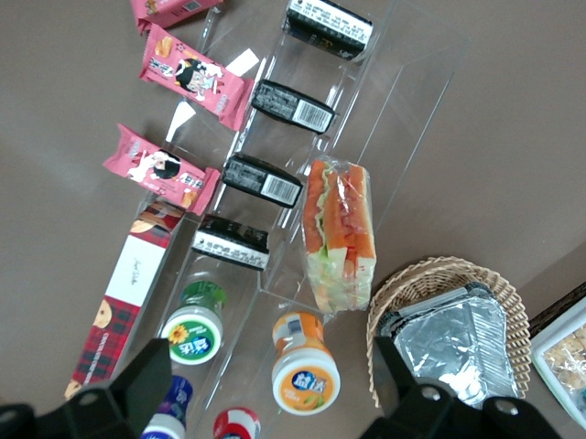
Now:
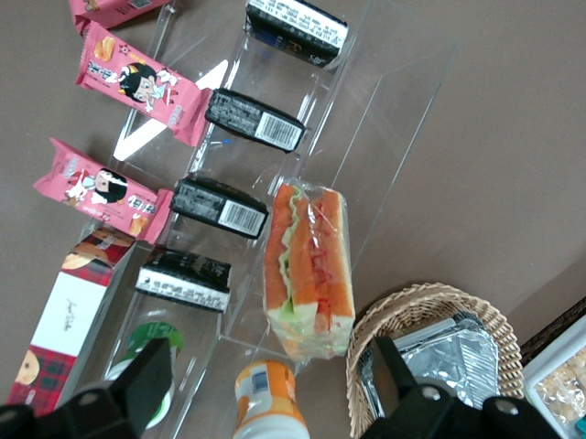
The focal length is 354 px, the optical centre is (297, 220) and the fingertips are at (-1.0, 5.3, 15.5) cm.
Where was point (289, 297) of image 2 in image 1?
[324, 245]
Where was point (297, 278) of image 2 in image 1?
[330, 231]
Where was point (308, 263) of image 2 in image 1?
[338, 220]
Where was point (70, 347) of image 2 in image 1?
[135, 299]
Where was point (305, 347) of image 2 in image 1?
[334, 293]
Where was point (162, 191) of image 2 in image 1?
[209, 169]
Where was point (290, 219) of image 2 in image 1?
[323, 188]
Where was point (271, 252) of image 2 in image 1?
[308, 213]
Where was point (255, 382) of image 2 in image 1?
[291, 327]
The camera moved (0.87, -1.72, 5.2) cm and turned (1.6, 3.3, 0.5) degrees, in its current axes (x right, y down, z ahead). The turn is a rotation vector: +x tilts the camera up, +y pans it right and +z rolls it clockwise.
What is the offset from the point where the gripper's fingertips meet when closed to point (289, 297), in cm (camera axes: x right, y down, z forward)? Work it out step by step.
Match in image 1: (324, 245)
Lens distortion: small
Without the rotation = (324, 245) rotated by (-1.6, -3.3, -0.5) degrees = (304, 255)
Disparity in y = 255 − 297 = -42 px
Pixels from centre = 255 − 220 = 35 px
Depth = (focal length × move down − pixels from centre × move ahead) ÷ disparity = (354 × (-1.72) − 35 × 5.2) ÷ (-42) = (-608.88 − 182) ÷ (-42) = -790.88 ÷ (-42) = 18.8 cm
Right of the camera = (x − centre x) × depth ÷ focal length = (289 − 297) × 18.8 ÷ 354 = -0.4 cm
Down from the camera = (y − centre y) × depth ÷ focal length = (297 − 220) × 18.8 ÷ 354 = 4.1 cm
From the fingertips = (right, down, depth) − fingertips = (-0.4, 4.1, 18.8) − (-1.0, 5.3, 15.5) = (0.6, -1.2, 3.3) cm
Between the fingers? no
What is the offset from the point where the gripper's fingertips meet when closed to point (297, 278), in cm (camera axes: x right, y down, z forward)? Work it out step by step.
Match in image 1: (330, 231)
Lens distortion: small
Without the rotation = (330, 231) rotated by (-1.6, -3.3, -0.5) degrees = (310, 241)
Disparity in y = 241 − 278 = -37 px
Pixels from centre = 241 − 220 = 21 px
Depth = (focal length × move down − pixels from centre × move ahead) ÷ disparity = (354 × (-1.72) − 21 × 5.2) ÷ (-37) = (-608.88 − 109.2) ÷ (-37) = -718.08 ÷ (-37) = 19.4 cm
Right of the camera = (x − centre x) × depth ÷ focal length = (297 − 297) × 19.4 ÷ 354 = 0.0 cm
Down from the camera = (y − centre y) × depth ÷ focal length = (278 − 220) × 19.4 ÷ 354 = 3.2 cm
From the fingertips = (right, down, depth) − fingertips = (0.0, 3.2, 19.4) − (-1.0, 5.3, 15.5) = (1.0, -2.1, 3.9) cm
Between the fingers? no
